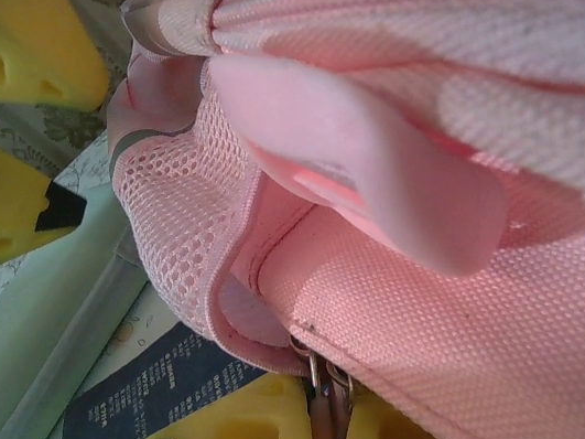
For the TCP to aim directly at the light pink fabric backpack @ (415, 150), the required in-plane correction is 0.9 centimeters right and 5.9 centimeters up.
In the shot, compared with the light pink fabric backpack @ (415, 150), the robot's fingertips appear lower.
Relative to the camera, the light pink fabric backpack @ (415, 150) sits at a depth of 4.6 centimeters.
